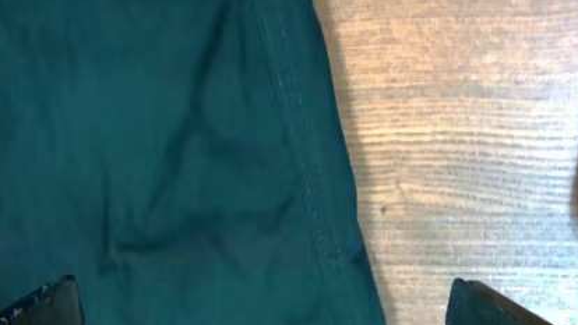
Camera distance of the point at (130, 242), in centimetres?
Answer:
Somewhere near 21.2 cm.
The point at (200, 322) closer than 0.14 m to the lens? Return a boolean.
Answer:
False
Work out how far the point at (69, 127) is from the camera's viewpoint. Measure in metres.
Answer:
Approximately 0.204 m.
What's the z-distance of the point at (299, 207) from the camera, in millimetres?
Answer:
Depth: 200 mm.
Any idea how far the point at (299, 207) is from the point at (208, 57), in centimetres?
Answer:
I get 7.6 cm.
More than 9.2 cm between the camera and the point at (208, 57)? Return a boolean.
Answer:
True
